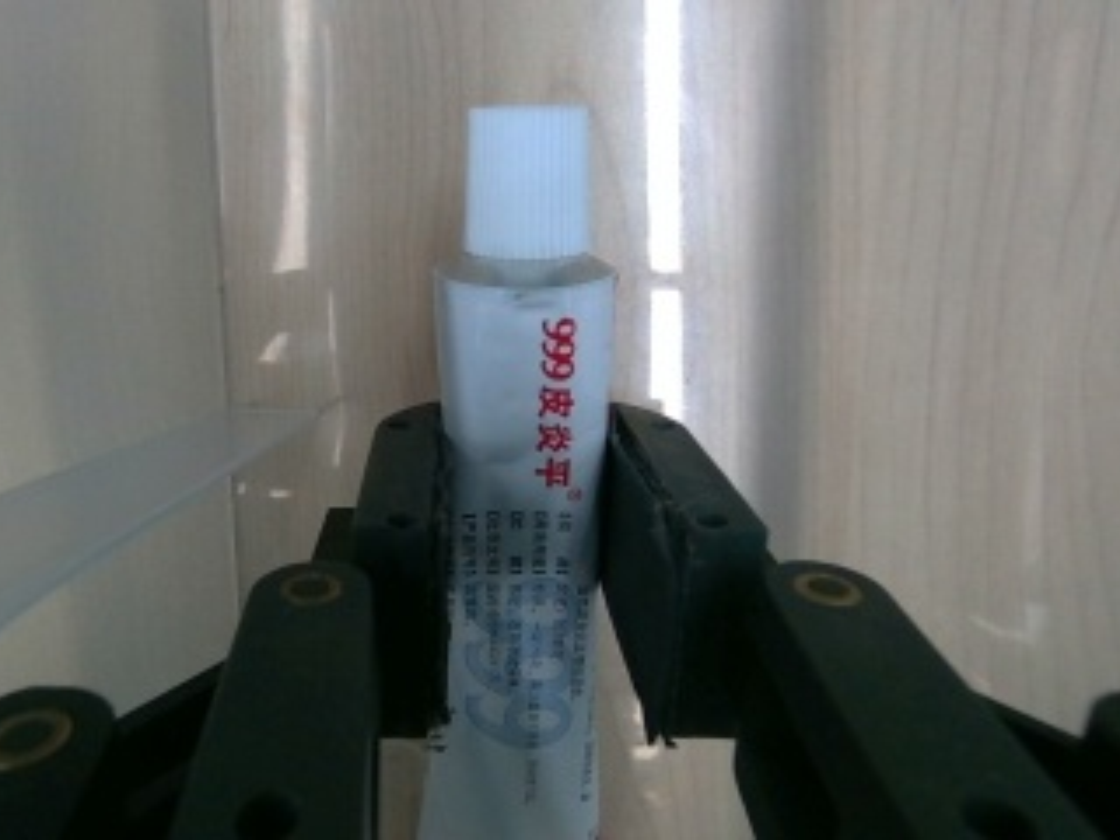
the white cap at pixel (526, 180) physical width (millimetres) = 14
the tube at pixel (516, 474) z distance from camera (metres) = 0.088
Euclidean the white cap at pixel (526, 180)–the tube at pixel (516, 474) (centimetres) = 3.3
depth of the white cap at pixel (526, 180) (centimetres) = 8.2
